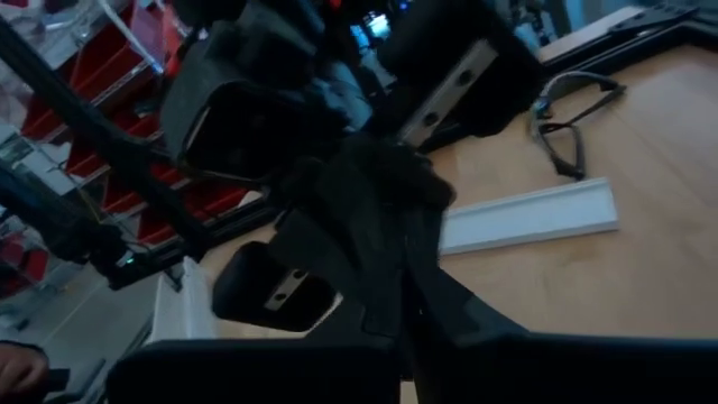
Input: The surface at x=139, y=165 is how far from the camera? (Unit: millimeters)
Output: 582 mm
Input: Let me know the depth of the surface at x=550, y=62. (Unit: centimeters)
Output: 48.0 cm
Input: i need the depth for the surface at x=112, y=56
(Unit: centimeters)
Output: 205.2 cm
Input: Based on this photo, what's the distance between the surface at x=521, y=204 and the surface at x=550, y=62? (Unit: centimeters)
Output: 27.3 cm
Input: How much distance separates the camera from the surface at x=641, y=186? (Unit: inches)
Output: 10.7 in
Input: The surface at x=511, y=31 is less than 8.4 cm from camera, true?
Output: No
